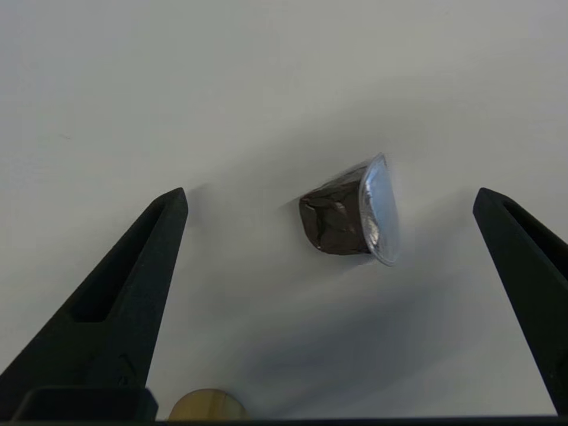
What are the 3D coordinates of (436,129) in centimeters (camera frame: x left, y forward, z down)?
(-5.5, 13.4, -3.0)

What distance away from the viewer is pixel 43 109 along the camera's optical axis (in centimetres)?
14.0

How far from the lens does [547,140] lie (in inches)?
5.20

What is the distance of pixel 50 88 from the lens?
139 mm

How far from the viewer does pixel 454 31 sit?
13.0cm

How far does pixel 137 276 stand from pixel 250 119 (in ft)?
0.240

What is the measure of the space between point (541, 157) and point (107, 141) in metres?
0.156

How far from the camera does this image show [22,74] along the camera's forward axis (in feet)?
0.455

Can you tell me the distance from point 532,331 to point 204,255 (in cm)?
10.6

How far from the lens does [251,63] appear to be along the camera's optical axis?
13.5cm

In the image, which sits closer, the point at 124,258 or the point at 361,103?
the point at 124,258

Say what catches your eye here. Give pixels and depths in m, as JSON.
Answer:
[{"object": "coffee capsule", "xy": [350, 215], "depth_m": 0.118}]

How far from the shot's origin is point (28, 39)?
0.451 ft

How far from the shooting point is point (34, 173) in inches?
5.60

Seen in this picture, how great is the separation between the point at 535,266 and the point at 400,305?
63mm

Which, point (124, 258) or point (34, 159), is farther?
point (34, 159)

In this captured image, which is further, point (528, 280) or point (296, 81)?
point (296, 81)

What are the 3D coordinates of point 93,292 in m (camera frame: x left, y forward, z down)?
(0.040, 0.082, 0.017)
